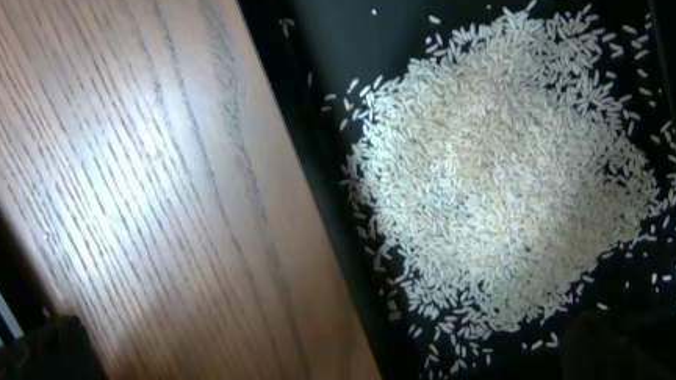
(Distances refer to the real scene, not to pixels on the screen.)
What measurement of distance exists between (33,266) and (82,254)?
2.9 centimetres

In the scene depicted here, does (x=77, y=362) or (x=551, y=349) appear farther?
(x=551, y=349)

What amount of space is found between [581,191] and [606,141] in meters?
0.027

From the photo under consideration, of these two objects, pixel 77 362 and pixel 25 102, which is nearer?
pixel 77 362

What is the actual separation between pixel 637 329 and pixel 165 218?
262 mm

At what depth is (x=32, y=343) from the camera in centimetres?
8.2

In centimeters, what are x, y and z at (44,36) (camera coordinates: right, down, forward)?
(-14.3, -7.4, 23.8)

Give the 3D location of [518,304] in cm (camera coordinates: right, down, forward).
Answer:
(9.7, 6.1, 27.8)

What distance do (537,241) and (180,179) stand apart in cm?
18.7

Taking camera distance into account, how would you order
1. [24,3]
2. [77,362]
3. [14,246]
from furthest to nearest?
[14,246], [24,3], [77,362]

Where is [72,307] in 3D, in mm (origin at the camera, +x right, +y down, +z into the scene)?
(-149, 66, 283)

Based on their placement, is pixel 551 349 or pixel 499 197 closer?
pixel 499 197

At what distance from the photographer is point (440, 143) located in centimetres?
25.0

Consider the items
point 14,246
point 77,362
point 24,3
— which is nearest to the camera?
point 77,362

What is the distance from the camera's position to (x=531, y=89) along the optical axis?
9.56 inches

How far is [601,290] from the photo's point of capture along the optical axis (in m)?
0.276

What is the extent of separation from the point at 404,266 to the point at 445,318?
0.126ft

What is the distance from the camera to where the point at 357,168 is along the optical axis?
25.4 centimetres

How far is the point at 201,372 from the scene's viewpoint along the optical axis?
0.296 metres

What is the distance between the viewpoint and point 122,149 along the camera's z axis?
0.255m

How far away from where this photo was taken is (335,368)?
0.966ft

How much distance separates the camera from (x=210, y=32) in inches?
9.36

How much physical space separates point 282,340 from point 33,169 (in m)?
0.161
